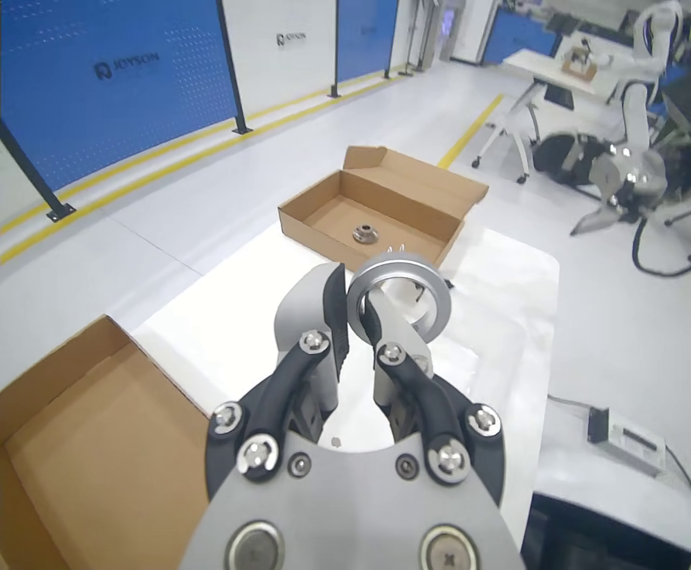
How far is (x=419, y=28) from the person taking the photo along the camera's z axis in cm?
376.3

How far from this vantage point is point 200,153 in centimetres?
186.6

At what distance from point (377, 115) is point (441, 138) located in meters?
0.735

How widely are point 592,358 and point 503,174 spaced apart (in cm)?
168.5

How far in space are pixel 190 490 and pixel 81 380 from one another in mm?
226

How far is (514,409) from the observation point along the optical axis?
36.5 cm

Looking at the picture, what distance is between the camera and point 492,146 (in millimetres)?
2516

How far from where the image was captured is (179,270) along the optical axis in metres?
1.206

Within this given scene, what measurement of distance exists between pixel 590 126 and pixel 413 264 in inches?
197.21

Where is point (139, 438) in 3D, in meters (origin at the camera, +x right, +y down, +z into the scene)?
(-0.255, 0.191, 0.307)

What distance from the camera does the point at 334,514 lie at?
5.0cm

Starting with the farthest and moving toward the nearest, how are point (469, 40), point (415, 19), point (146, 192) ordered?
point (469, 40), point (415, 19), point (146, 192)

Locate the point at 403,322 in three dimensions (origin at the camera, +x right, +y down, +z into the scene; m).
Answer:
(0.026, 0.015, 0.108)

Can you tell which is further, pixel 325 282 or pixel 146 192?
pixel 146 192

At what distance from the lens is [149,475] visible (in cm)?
28.5

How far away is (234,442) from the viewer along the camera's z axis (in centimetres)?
6.7

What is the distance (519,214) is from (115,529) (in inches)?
92.45

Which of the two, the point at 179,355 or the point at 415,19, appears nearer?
the point at 179,355

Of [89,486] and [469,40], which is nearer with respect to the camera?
[89,486]

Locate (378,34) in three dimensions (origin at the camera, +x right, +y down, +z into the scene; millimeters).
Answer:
(456, -3231, 3127)

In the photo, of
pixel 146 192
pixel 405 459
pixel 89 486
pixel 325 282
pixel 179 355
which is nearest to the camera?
pixel 405 459

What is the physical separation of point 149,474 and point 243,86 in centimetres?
262.0

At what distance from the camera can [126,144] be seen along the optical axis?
59.21 inches
